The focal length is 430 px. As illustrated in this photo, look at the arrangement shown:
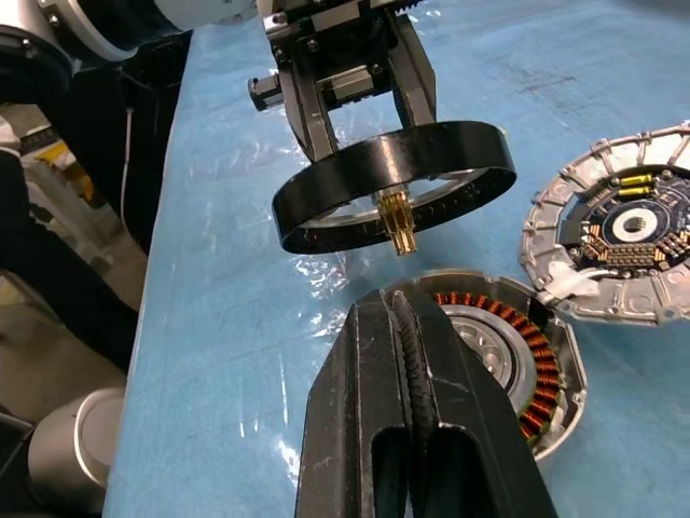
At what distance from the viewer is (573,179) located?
0.199 meters

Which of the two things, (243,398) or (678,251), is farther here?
(243,398)

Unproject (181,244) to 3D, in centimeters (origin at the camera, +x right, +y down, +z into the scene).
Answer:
(-11.2, -1.3, 31.0)

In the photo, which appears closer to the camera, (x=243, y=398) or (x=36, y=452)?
(x=243, y=398)

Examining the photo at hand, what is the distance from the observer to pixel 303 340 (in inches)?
8.87

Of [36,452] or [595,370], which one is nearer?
[595,370]

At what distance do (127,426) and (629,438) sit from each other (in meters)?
0.221

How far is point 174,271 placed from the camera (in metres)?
0.290

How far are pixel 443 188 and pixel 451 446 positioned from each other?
0.552ft

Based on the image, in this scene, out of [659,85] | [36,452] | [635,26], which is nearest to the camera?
[36,452]

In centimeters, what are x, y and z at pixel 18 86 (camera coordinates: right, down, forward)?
(-18.6, -10.4, 24.9)

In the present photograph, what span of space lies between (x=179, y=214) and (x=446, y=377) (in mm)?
314

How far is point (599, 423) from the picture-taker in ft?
0.553

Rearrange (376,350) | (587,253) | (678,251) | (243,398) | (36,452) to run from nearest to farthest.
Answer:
(376,350) < (678,251) < (587,253) < (243,398) < (36,452)

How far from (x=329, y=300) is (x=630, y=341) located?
0.147m

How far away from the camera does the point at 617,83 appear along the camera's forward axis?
357mm

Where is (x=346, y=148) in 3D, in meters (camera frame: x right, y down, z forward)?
(0.003, -0.036, 0.135)

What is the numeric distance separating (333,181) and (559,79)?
350 mm

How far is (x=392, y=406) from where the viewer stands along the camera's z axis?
0.064m

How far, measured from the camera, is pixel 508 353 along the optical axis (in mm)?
166

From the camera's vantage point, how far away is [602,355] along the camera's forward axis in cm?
18.9

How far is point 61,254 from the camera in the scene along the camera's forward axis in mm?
1004

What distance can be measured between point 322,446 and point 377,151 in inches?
3.68
